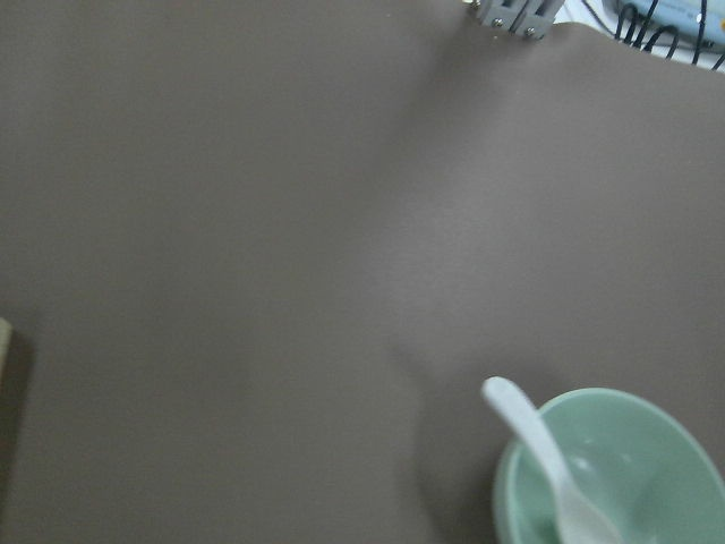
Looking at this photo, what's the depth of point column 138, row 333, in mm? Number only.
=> 302
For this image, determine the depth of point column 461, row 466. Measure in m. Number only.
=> 0.304
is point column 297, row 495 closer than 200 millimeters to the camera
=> nope
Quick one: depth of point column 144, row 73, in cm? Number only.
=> 36.2
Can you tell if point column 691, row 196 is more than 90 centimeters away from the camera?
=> nope
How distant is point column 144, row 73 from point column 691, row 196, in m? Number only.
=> 0.405
